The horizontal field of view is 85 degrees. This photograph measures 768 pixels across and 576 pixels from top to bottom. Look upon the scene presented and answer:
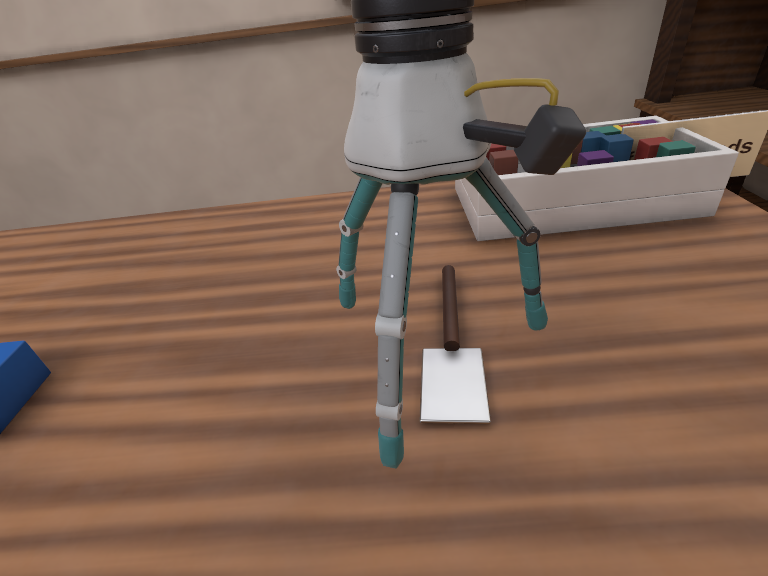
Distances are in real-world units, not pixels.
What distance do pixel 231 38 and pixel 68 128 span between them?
111.7 cm

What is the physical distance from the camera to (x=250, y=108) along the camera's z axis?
90.40 inches

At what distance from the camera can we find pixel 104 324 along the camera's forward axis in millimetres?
530

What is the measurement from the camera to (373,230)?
0.658m

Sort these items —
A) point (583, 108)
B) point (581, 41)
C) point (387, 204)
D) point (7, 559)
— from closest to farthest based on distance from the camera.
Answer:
1. point (7, 559)
2. point (387, 204)
3. point (581, 41)
4. point (583, 108)

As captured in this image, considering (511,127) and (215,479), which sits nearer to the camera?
(511,127)

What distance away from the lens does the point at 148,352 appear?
0.477 meters

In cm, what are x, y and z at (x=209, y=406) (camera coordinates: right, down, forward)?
(-16.8, 11.4, 40.2)

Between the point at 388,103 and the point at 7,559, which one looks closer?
the point at 388,103

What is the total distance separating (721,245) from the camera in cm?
52.4

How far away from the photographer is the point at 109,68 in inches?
85.29

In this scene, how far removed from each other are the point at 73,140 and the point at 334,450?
2.828 m

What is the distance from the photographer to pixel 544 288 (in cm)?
49.3

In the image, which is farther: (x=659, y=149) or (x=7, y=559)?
(x=659, y=149)

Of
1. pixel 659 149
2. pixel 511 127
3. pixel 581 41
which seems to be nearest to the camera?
pixel 511 127

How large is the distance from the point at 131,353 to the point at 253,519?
274mm

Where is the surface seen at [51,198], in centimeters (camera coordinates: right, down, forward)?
(-204.3, -55.0, 256.8)

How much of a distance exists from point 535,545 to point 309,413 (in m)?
0.206

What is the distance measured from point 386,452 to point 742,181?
2.752 metres

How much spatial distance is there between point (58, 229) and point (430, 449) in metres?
0.841

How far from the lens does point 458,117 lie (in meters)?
0.207

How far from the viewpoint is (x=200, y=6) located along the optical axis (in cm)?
202.2

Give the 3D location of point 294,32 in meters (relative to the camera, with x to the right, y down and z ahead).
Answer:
(-0.448, -1.280, 2.094)
